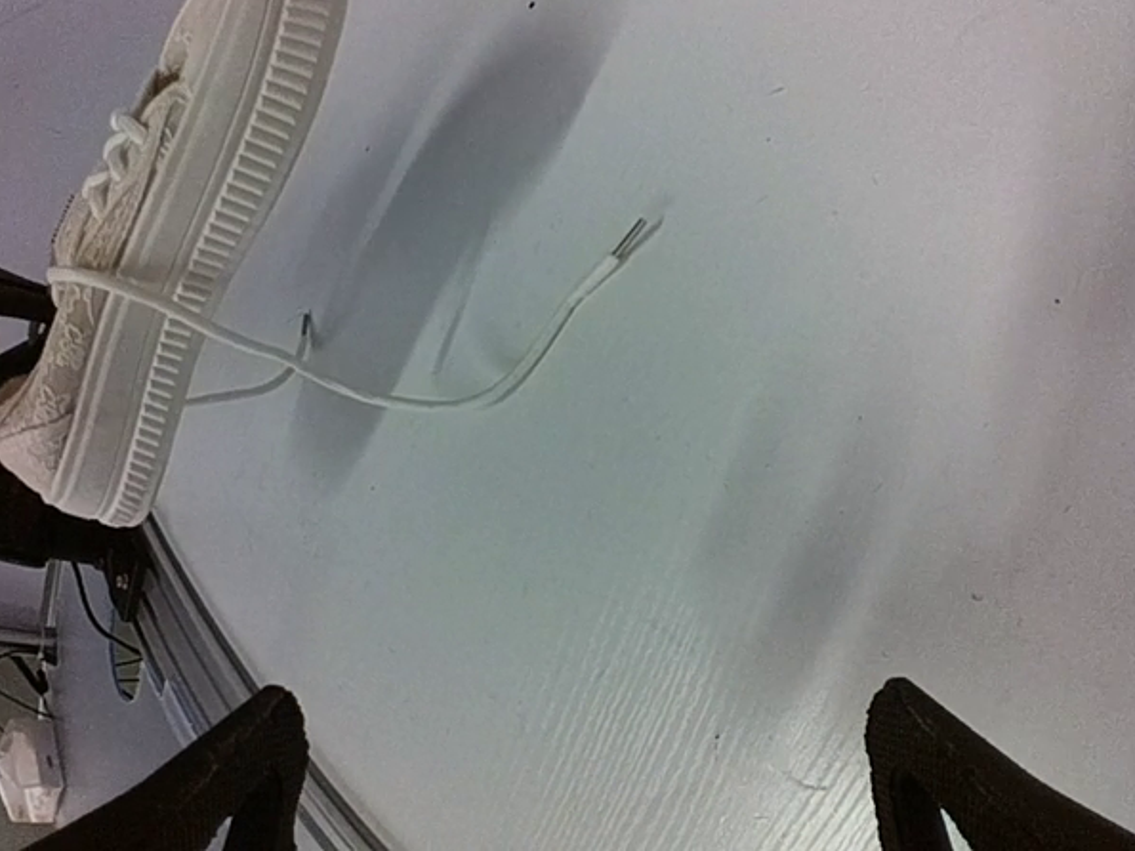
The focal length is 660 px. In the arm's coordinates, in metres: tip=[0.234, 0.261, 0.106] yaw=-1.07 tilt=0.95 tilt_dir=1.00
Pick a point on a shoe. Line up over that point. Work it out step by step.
Shoe: pixel (166, 220)
Spot straight below the gripper: (795, 662)
Error right in the image ≈ -0.141 m
Error up in the image ≈ 0.131 m
Image right, in the arm's axes = (cos(yaw), sin(yaw)) = (cos(-1.07), sin(-1.07)) = (0.480, -0.877)
Image up, in the arm's axes = (-sin(yaw), cos(yaw)) = (0.877, 0.480)
Move = error right * image right + error up * image up = -0.141 * (0.480, -0.877) + 0.131 * (0.877, 0.480) = (0.047, 0.187) m
Goal = tip + move = (0.234, 0.261) + (0.047, 0.187) = (0.281, 0.448) m
Distance to move = sqrt(0.047^2 + 0.187^2) = 0.193 m
Lined up already (within 0.02 m)? 0.193 >= 0.02, so no
